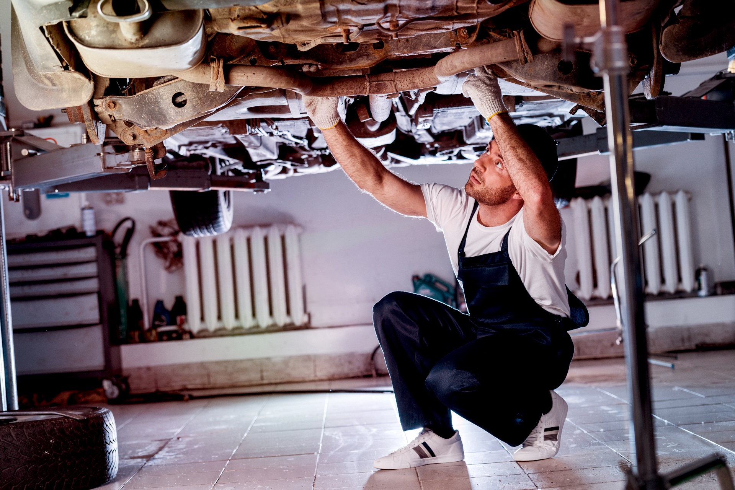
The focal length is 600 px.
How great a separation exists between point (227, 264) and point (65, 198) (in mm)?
1385

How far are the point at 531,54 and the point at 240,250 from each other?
306 cm

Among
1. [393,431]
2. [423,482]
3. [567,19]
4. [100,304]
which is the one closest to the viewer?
[567,19]

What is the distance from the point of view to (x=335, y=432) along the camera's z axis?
8.81 ft

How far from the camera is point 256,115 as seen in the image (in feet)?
7.27

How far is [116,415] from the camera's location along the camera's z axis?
3.59 meters

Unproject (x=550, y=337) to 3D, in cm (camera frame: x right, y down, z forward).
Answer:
(59, 30, 192)

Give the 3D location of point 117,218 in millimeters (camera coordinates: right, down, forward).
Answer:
(-1898, -198, 4531)

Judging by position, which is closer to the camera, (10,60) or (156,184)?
(156,184)

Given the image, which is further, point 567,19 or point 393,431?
point 393,431

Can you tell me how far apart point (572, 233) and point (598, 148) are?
1748mm

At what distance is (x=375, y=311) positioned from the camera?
217 cm

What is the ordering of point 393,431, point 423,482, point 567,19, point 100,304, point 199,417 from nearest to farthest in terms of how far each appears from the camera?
point 567,19
point 423,482
point 393,431
point 199,417
point 100,304

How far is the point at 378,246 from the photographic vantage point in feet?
15.1

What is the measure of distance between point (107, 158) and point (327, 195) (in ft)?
7.93

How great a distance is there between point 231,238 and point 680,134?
297 cm

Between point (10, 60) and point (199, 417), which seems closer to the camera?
point (199, 417)

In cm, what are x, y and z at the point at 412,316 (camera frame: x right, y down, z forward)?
(16, 25, 211)

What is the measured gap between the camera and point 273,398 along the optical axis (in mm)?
3818

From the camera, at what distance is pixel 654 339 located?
447 cm

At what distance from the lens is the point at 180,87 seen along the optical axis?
6.05 ft

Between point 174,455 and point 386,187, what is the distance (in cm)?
141

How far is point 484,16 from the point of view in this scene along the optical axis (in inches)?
61.8
